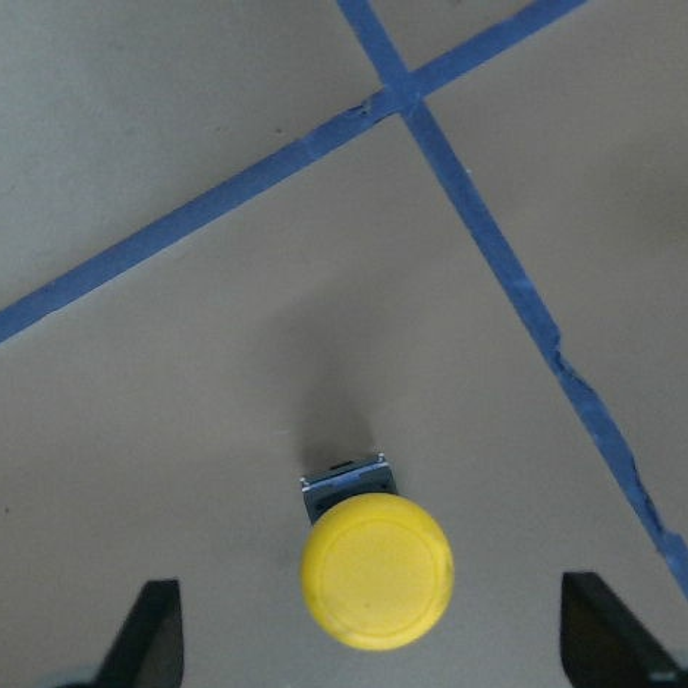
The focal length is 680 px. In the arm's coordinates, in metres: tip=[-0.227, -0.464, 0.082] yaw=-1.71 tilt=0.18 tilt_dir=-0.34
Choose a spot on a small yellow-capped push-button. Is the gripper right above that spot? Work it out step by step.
Small yellow-capped push-button: pixel (377, 565)
Where the gripper would land: (363, 585)
Gap right in the picture ≈ 0.004 m
Gap up in the picture ≈ 0.005 m
Picture right, in the arm's axes = (cos(yaw), sin(yaw)) = (cos(-1.71), sin(-1.71)) = (-0.139, -0.990)
Picture up, in the arm's axes = (-sin(yaw), cos(yaw)) = (0.990, -0.139)
Move = gap right × picture right + gap up × picture up = 0.004 × (-0.139, -0.990) + 0.005 × (0.990, -0.139) = (0.004, -0.005) m
New position = tip + move = (-0.227, -0.464) + (0.004, -0.005) = (-0.223, -0.469) m
Length of the move = √(0.004² + (-0.005)²) = 0.006 m
Lined up (within 0.02 m)? 0.006 < 0.02, so yes
